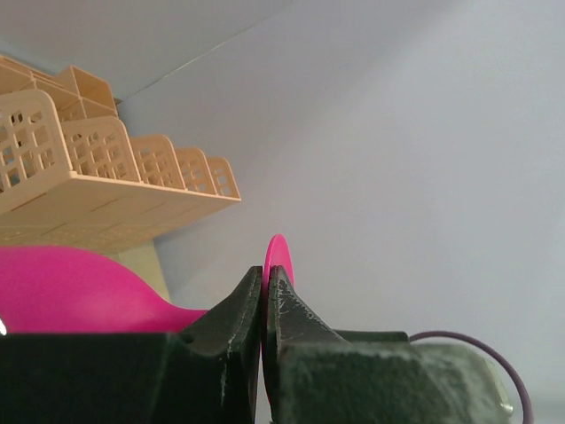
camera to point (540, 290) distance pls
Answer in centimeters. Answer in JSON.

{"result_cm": 60.8}

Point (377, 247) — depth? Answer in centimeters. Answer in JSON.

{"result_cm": 68.7}

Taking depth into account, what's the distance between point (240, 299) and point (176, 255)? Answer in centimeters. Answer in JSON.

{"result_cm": 76.1}

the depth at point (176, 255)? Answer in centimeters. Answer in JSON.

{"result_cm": 82.1}

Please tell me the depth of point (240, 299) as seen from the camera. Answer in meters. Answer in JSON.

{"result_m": 0.103}

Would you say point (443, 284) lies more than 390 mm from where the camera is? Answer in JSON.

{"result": true}

